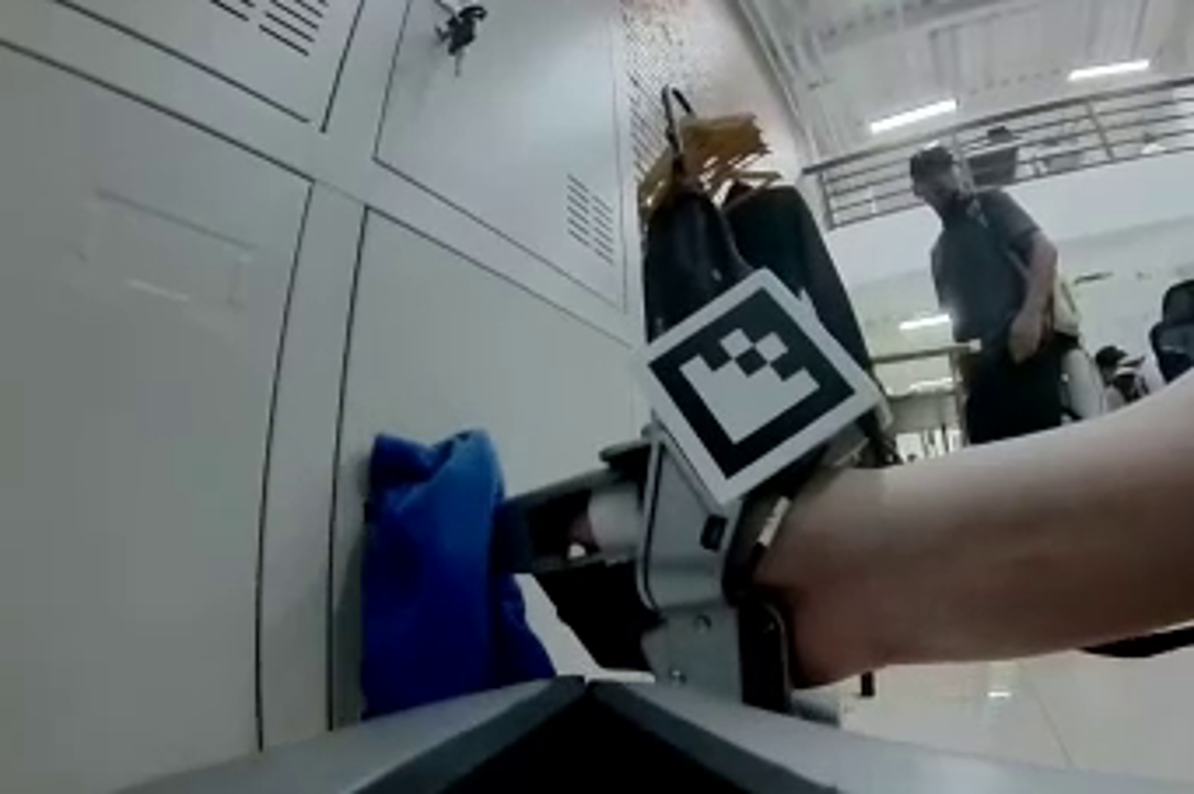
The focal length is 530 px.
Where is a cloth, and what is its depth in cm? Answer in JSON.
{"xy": [439, 575], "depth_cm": 19.1}
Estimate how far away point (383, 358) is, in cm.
24.6
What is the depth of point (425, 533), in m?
0.194
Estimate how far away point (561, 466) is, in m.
0.351
